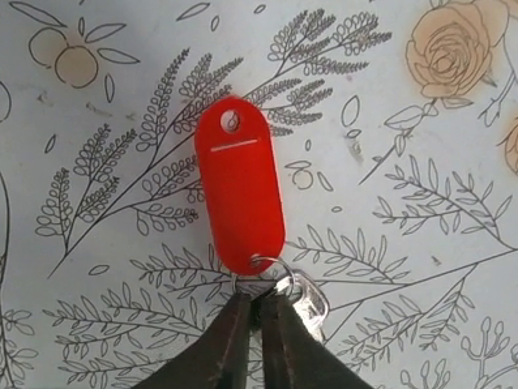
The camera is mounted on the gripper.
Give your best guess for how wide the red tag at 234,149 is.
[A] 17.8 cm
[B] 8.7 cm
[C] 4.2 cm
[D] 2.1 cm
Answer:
D
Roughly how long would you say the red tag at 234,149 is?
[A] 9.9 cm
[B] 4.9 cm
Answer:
B
